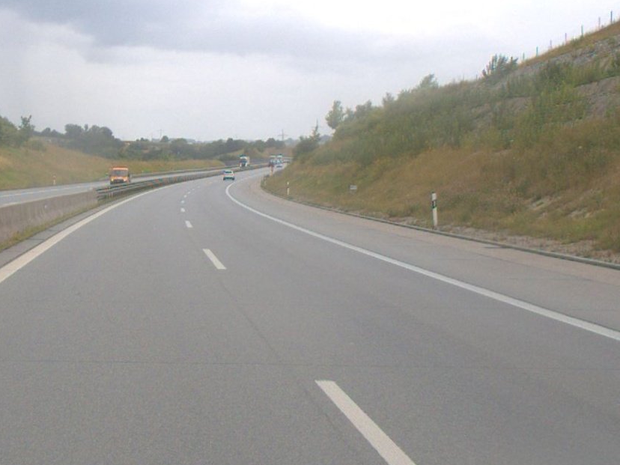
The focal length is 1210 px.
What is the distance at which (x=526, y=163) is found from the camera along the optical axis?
43.1 meters

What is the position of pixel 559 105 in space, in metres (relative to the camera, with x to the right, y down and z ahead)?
(11.19, -5.50, 56.25)

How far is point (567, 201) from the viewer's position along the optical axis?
118 feet

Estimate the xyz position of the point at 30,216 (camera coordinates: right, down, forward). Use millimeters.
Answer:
(-8091, -449, 34384)

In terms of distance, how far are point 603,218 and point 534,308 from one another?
16163mm

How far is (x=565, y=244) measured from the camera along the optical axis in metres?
28.8

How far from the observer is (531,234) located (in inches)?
1279

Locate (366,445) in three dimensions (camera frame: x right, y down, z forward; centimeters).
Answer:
(32, 119, 725)

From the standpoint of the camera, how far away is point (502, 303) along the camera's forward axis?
53.1ft

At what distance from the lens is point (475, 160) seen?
54.3 metres

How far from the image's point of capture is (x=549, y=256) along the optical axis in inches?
1052

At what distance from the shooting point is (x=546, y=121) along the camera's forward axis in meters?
50.1

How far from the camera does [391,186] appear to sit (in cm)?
6284
